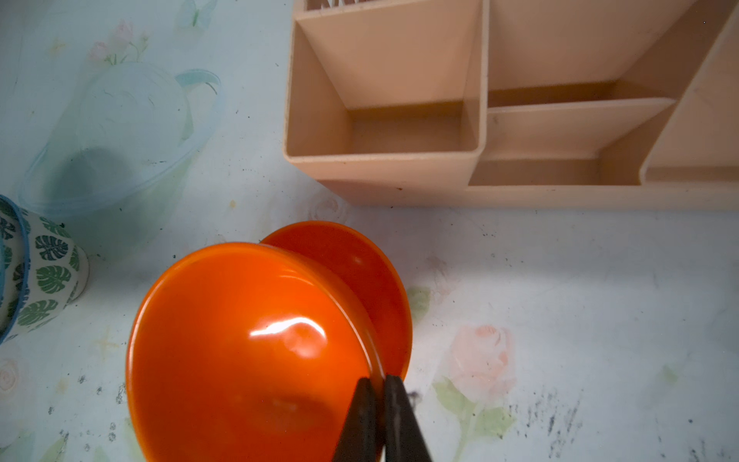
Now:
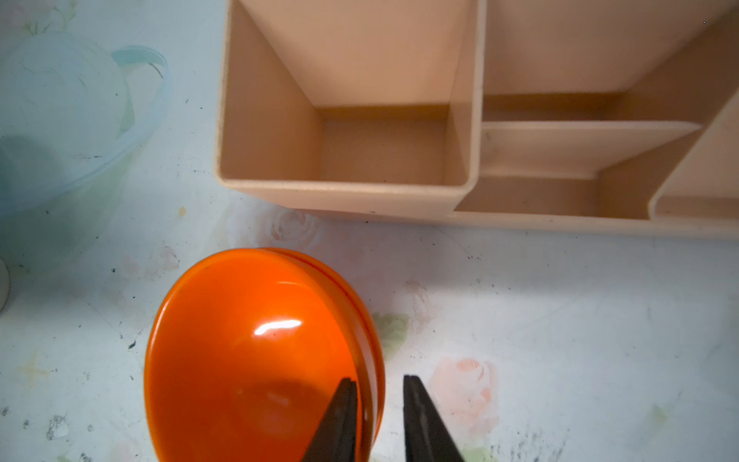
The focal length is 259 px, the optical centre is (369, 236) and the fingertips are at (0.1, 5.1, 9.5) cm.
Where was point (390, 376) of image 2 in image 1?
[416, 342]
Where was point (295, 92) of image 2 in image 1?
[334, 96]
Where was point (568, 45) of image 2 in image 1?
[560, 42]
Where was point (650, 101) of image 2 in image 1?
[638, 86]
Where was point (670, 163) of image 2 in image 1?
[654, 134]
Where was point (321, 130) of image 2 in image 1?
[351, 129]
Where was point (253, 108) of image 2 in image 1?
[306, 107]
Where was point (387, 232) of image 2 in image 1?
[410, 215]
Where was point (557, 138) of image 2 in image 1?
[554, 118]
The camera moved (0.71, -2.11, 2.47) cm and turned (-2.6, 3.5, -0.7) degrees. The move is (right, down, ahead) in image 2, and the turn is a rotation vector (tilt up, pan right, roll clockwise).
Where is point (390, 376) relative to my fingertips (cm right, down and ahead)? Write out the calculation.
Same point in image 1: (416, 342)
Lens distortion: small
Corrected for the turn = (416, 342) rotated by (2.6, -3.5, 0.7) degrees = (398, 328)
Parallax in y = 328 - 376 = -48 px
Pixels from centre = 328 - 236 = 92 px
Depth = (focal length · move down - pixels from centre · move ahead) / parallax = (259 · (-2.11) - 92 · 2.47) / (-48) = (-546.49 - 227.24) / (-48) = -773.73 / (-48) = 16.1 cm
Right of the camera ≈ 1.3 cm
Down from the camera ≈ 8.1 cm
From the fingertips = (right, down, depth) - fingertips = (1.3, 8.1, 16.1) - (0.1, 5.1, 9.5) = (1.2, 3.0, 6.6) cm
Would the fingertips close on that exact spot? no
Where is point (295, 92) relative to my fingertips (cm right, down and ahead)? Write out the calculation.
Same point in image 1: (334, 96)
Lens distortion: small
Corrected for the turn = (334, 96) rotated by (2.6, -3.5, 0.7) degrees = (318, 78)
Parallax in x = 318 - 295 = 23 px
Pixels from centre = 318 - 369 = -51 px
Depth = (focal length · move right - pixels from centre · move ahead) / parallax = (259 · 0.71 - (-51) · 2.47) / 23 = (183.89 - (-125.97)) / 23 = 309.86 / 23 = 13.5 cm
Right of the camera ≈ -3.9 cm
Down from the camera ≈ -7.0 cm
From the fingertips = (right, down, depth) - fingertips = (-3.9, -7.0, 13.5) - (0.1, 5.1, 9.5) = (-4.0, -12.1, 4.0) cm
Would the fingertips close on that exact spot? no
